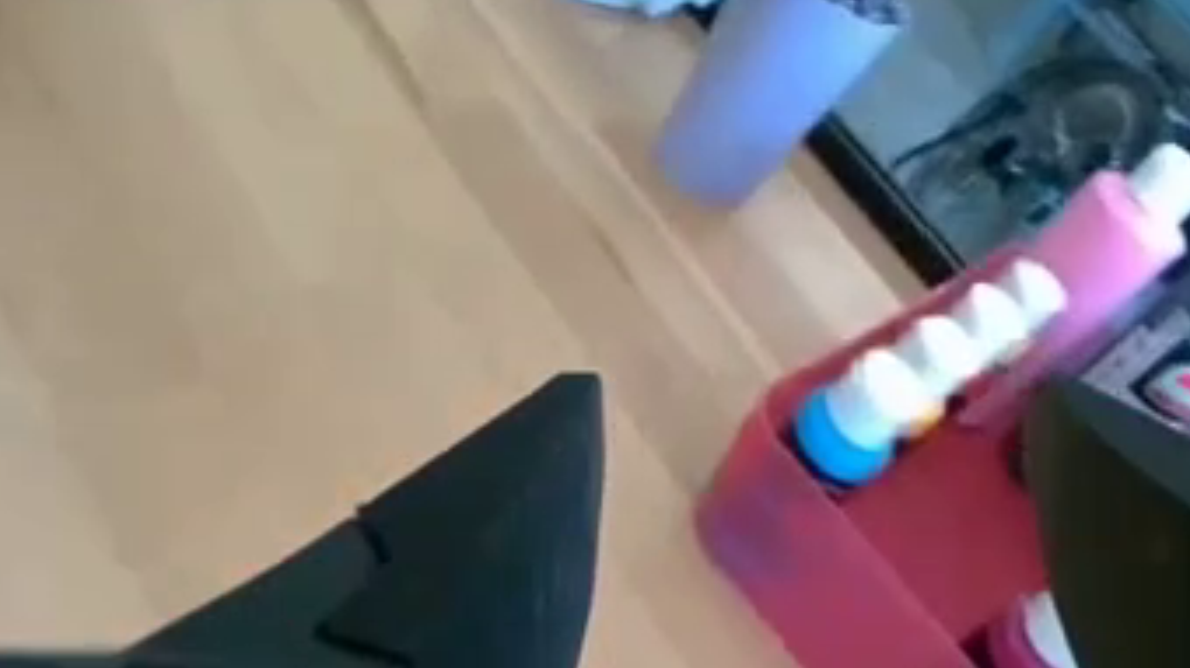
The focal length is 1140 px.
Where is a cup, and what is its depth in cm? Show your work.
Location: (771, 61)
Edge pixels: (711, 30), (832, 108)
Size in the image = sqrt((832 - 711)**2 + (108 - 30)**2) = 144 px
True size ~ 6.7 cm
Distance from the camera = focal length * true size / size in the image = 1140 * 6.7 / 144 = 53.0 cm
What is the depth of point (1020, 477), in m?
0.55
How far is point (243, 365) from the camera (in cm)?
37.4
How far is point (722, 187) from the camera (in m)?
0.57
